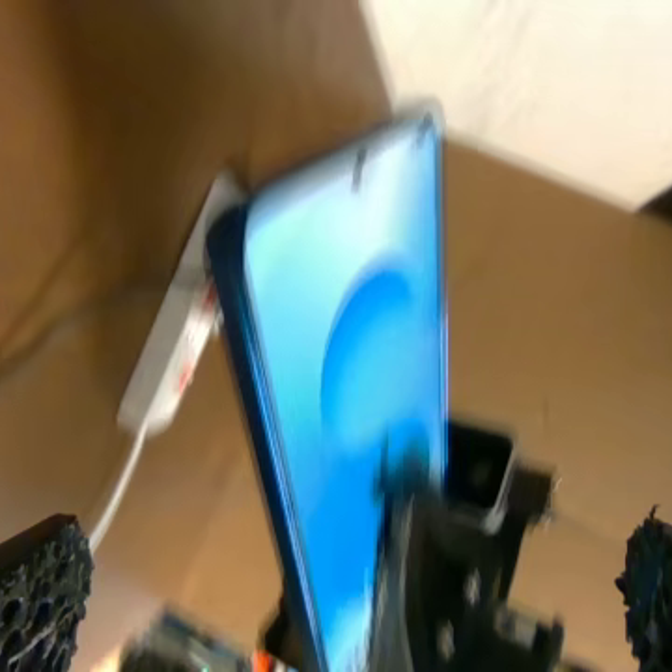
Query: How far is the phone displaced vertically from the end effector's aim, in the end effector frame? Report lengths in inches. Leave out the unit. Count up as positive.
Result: 1.3
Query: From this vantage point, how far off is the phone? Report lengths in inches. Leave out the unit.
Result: 4.8
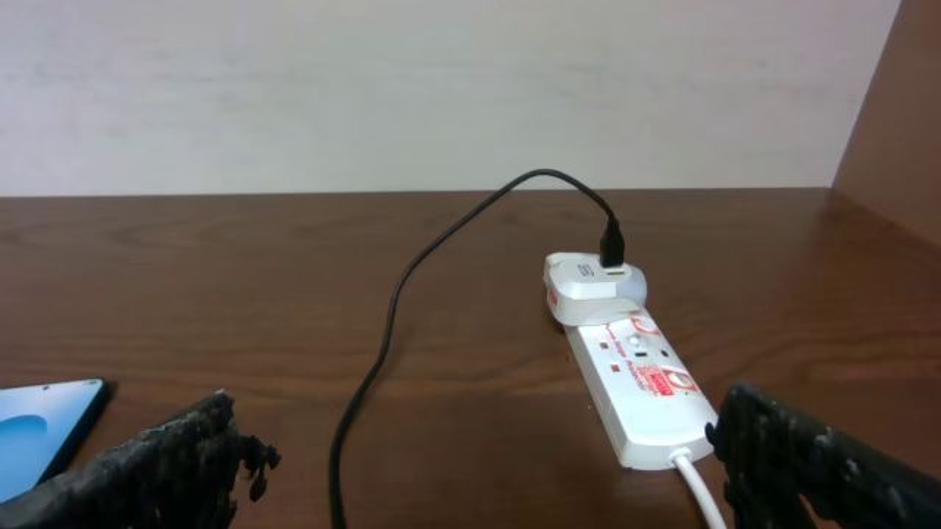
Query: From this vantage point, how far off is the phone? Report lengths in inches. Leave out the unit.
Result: 11.8
